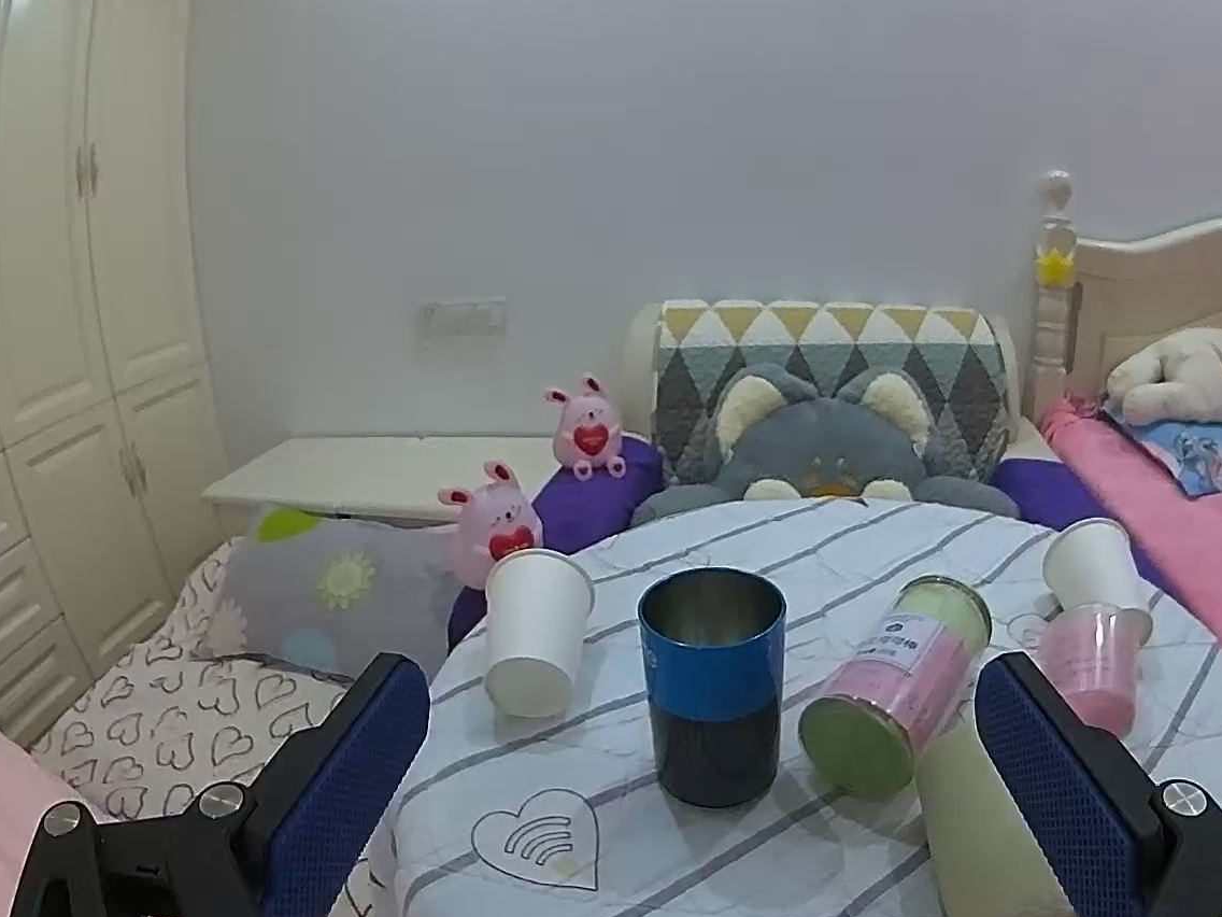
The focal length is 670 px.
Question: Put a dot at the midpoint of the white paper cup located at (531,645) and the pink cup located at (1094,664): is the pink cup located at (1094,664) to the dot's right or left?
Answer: Right

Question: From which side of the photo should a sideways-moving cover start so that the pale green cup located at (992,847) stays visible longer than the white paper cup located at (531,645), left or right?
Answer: Left

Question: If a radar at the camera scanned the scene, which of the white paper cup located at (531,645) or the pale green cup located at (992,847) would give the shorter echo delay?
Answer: The pale green cup

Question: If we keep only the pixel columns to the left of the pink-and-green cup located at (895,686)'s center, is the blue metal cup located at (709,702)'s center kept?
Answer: Yes

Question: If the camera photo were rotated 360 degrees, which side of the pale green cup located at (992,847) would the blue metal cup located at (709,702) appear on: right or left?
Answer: Left

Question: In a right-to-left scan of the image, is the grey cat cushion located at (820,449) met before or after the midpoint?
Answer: Before

